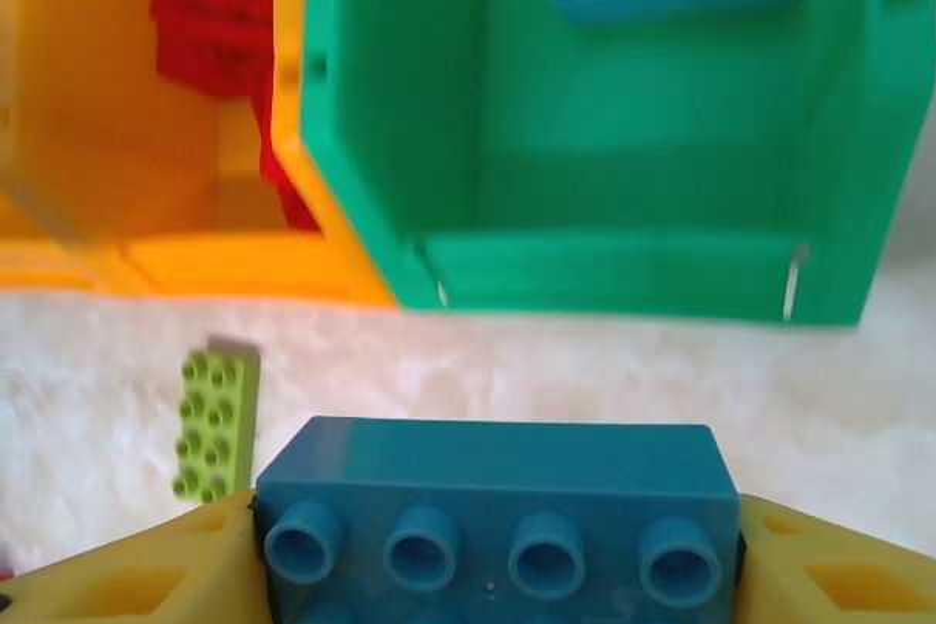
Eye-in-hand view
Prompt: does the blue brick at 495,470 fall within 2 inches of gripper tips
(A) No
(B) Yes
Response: B

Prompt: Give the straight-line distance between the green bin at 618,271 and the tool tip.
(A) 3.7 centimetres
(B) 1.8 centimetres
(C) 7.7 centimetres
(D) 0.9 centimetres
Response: C

